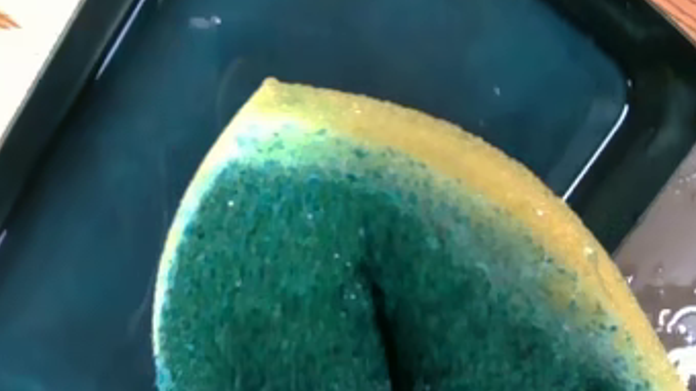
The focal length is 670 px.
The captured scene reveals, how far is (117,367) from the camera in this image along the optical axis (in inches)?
9.82

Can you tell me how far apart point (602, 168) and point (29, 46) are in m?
0.211

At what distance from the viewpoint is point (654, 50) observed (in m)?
0.234

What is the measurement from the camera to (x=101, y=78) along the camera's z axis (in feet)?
0.746

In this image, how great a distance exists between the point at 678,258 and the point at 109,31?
24.1 centimetres

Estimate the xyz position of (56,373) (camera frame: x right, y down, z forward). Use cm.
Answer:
(-10.9, 6.7, 24.6)

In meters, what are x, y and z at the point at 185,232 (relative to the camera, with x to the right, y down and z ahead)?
(-0.016, 0.004, 0.065)

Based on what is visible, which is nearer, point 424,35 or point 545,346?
point 545,346

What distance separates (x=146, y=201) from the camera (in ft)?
0.783

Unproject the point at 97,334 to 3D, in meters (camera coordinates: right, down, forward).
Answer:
(-0.093, 0.052, 0.246)

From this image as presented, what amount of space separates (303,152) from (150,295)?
200 mm

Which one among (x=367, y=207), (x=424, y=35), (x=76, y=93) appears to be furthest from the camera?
(x=424, y=35)

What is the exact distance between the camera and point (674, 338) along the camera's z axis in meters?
0.288

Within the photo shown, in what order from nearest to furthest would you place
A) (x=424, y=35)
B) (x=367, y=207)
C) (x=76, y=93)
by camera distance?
(x=367, y=207) < (x=76, y=93) < (x=424, y=35)

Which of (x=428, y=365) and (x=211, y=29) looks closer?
(x=428, y=365)

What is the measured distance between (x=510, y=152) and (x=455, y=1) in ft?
0.197

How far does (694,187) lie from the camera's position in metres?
0.274

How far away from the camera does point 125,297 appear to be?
245 mm

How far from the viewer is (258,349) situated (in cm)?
6.5

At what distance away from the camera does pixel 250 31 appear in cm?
23.3

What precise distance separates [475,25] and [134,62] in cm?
12.0

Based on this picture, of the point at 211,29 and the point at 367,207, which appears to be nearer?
the point at 367,207
